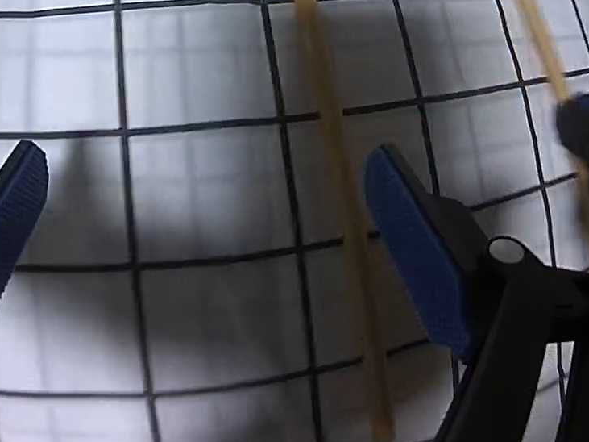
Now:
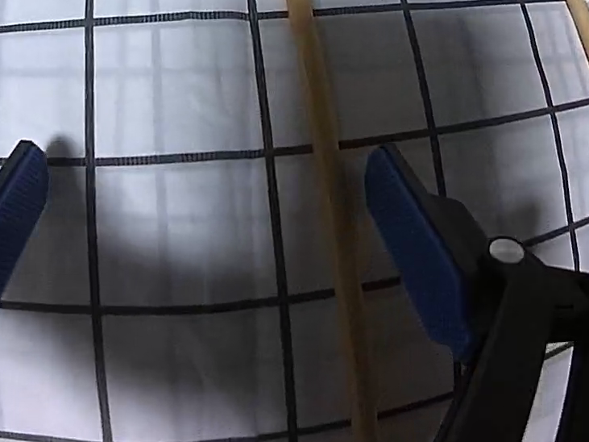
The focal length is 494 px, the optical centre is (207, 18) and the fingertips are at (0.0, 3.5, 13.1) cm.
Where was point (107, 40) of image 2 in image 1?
[134, 23]
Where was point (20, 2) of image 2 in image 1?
out of view
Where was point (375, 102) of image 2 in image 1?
[371, 74]
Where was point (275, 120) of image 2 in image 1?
[286, 92]
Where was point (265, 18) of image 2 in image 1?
[274, 3]
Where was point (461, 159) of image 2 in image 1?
[445, 125]
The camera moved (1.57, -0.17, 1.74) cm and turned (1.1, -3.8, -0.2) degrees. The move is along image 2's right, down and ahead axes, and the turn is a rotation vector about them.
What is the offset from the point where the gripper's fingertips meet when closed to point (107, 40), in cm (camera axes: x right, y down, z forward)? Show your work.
Same point in image 1: (134, 23)
Lens distortion: small
With the camera's turn undone = (134, 23) rotated by (-1.1, 3.8, 0.2) degrees = (167, 32)
Disparity in x = 167 - 107 = 60 px
Pixels from centre = 167 - 207 = -40 px
Depth = (focal length * move right - pixels from centre * move ahead) / disparity = (494 * 1.57 - (-40) * 1.74) / 60 = (775.58 - (-69.6)) / 60 = 845.18 / 60 = 14.1 cm
Right of the camera = (x - centre x) * depth / focal length = (107 - 207) * 14.1 / 494 = -2.9 cm
Down from the camera = (y - centre y) * depth / focal length = (40 - 18) * 14.1 / 494 = 0.6 cm
Offset = (right, down, depth) - fingertips = (-2.9, 0.6, 14.1) - (0.0, 3.5, 13.1) = (-2.9, -2.9, 1.0) cm
Between the fingers? no
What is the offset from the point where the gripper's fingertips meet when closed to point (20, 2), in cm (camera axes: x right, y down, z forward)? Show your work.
Same point in image 1: out of view, so can't triangulate
Depth by eye: about 14.1 cm
Right of the camera: about -5.6 cm
Down from the camera: about -0.5 cm
Offset = (right, down, depth) - fingertips = (-5.6, -0.5, 14.1) - (0.0, 3.5, 13.1) = (-5.6, -4.0, 1.0) cm
Between the fingers? no
